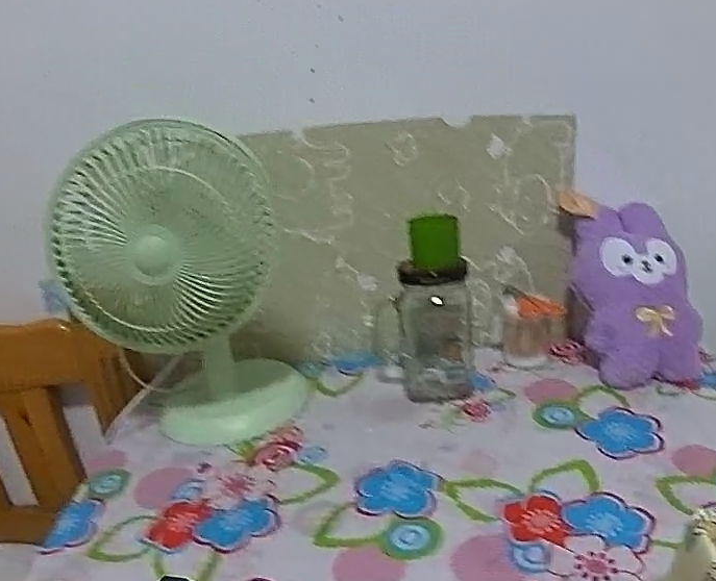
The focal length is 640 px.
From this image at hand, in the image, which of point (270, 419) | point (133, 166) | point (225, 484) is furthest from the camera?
point (270, 419)

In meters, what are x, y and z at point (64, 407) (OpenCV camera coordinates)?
(-0.414, 0.144, 0.818)

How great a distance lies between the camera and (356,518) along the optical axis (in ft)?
1.596

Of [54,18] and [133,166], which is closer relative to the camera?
[133,166]

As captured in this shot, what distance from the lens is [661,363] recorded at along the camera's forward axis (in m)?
0.625

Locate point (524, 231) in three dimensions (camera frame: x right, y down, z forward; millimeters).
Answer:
(196, -73, 748)

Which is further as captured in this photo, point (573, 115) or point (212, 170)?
point (573, 115)

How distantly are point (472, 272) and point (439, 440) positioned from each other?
252mm

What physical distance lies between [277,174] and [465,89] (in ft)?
0.765

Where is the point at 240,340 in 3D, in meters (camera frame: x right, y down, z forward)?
(-0.148, 0.060, 0.796)

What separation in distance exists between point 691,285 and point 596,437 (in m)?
0.331

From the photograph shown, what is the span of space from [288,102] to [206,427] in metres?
0.366

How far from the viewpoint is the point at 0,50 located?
68.7 centimetres

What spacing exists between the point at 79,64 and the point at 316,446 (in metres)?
0.533

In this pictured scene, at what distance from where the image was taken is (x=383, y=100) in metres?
0.710

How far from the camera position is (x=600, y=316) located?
657 mm

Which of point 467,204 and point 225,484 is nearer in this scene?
point 225,484

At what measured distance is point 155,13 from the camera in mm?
680

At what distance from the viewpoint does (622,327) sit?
2.081 ft

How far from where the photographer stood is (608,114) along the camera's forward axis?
2.300 ft

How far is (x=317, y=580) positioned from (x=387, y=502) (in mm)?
101

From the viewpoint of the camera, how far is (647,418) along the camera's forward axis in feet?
1.868

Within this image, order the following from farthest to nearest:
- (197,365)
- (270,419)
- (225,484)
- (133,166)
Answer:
(197,365) → (270,419) → (225,484) → (133,166)
